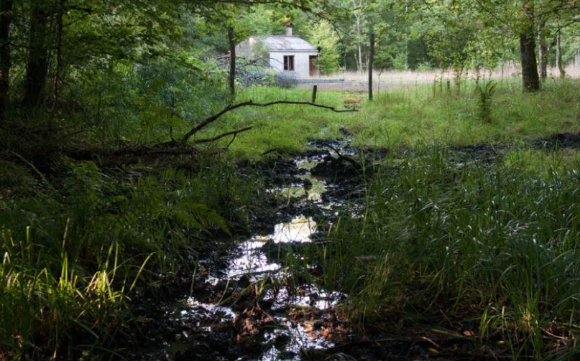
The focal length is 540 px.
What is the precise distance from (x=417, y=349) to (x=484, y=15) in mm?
10457

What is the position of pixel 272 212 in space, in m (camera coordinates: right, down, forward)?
(-0.20, 0.35, 6.02)

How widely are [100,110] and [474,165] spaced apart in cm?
539

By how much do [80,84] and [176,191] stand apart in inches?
230

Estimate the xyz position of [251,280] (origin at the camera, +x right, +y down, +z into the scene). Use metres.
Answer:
(-0.29, 0.75, 4.03)

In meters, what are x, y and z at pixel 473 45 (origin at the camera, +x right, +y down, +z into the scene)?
(6.27, -4.62, 18.42)

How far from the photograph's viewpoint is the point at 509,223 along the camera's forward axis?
13.1 ft

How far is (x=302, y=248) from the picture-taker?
445cm

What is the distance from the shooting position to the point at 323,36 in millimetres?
29306

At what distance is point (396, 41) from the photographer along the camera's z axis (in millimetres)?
41399

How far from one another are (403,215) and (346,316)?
3.55 feet

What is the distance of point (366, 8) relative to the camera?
9.20 meters

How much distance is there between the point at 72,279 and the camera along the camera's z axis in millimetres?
3062

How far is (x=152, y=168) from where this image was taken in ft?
19.2

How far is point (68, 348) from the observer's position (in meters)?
2.77

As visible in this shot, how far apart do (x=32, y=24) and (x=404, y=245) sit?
5.86 meters

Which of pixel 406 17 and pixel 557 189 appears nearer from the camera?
pixel 557 189

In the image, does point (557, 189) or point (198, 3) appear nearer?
point (557, 189)

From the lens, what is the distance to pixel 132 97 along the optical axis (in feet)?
31.2

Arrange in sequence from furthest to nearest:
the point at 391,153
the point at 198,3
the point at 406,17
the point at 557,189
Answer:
the point at 406,17
the point at 198,3
the point at 391,153
the point at 557,189

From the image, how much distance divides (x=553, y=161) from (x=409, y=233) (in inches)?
114

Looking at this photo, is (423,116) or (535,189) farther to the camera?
(423,116)

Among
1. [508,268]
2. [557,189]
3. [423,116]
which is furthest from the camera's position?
[423,116]
